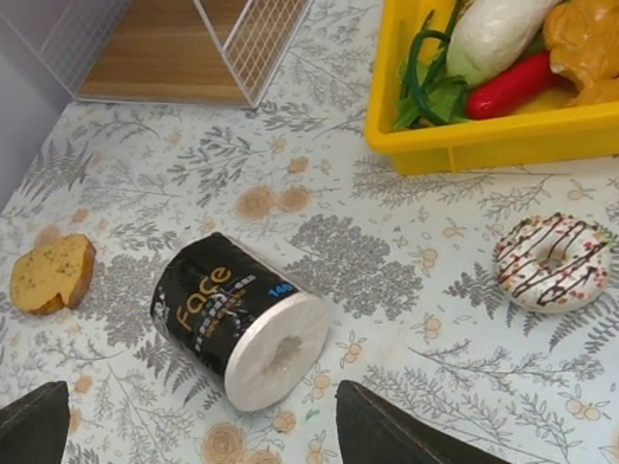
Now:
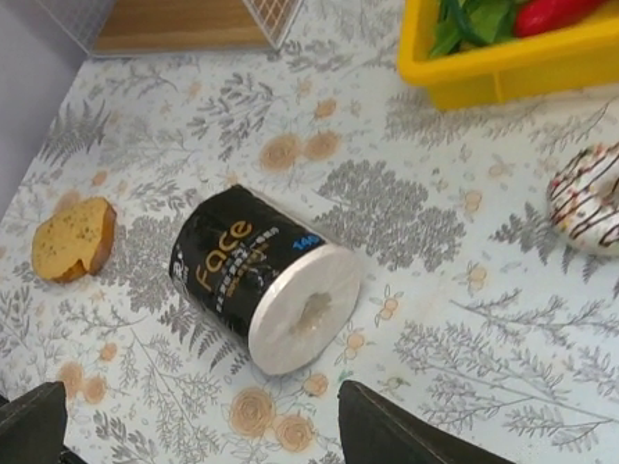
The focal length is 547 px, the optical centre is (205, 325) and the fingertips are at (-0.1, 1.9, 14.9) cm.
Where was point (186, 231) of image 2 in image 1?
[169, 274]
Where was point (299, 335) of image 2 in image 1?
[271, 375]
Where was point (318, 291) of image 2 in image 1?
[290, 334]
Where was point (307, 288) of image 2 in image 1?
[281, 332]
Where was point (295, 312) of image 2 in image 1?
[269, 354]
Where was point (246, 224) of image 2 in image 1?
[225, 270]
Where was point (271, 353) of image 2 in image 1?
[245, 391]
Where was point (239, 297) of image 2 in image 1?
[218, 338]
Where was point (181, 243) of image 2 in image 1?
[163, 285]
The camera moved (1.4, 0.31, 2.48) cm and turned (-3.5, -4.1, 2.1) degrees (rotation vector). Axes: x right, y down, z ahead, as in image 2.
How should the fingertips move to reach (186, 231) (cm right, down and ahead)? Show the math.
Match in image 1: (169, 274)
Lens distortion: small
With the camera's turn undone = (169, 274) rotated by (3.5, 4.1, -2.1) degrees = (206, 241)
Shift in x = 206 - 186 = 20 px
Pixels from centre = 206 - 205 = 1 px
Depth = (focal length * move right - pixels from centre * move ahead) / shift = (547 * 1.4 - 1 * 2.48) / 20 = (765.8 - 2.48) / 20 = 763.32 / 20 = 38.2 cm
Right of the camera = (x - centre x) * depth / focal length = (186 - 205) * 38.2 / 547 = -1.3 cm
Down from the camera = (y - centre y) * depth / focal length = (231 - 325) * 38.2 / 547 = -6.6 cm
From the fingertips = (right, down, depth) - fingertips = (-1.3, -6.6, 38.2) - (-0.1, 1.9, 14.9) = (-1.2, -8.5, 23.3) cm
Between the fingers? no
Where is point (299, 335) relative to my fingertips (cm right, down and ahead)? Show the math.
Match in image 1: (271, 375)
Lens distortion: small
With the camera's turn undone = (271, 375) rotated by (3.5, 4.1, -2.1) degrees = (312, 339)
Shift in x = 312 - 299 = 13 px
Pixels from centre = 312 - 205 = 107 px
Depth = (focal length * move right - pixels from centre * move ahead) / shift = (547 * 1.4 - 107 * 2.48) / 13 = (765.8 - 265.36) / 13 = 500.44 / 13 = 38.5 cm
Right of the camera = (x - centre x) * depth / focal length = (299 - 205) * 38.5 / 547 = 6.6 cm
Down from the camera = (y - centre y) * depth / focal length = (335 - 325) * 38.5 / 547 = 0.7 cm
From the fingertips = (right, down, depth) - fingertips = (6.6, 0.7, 38.5) - (-0.1, 1.9, 14.9) = (6.7, -1.2, 23.6) cm
Between the fingers? no
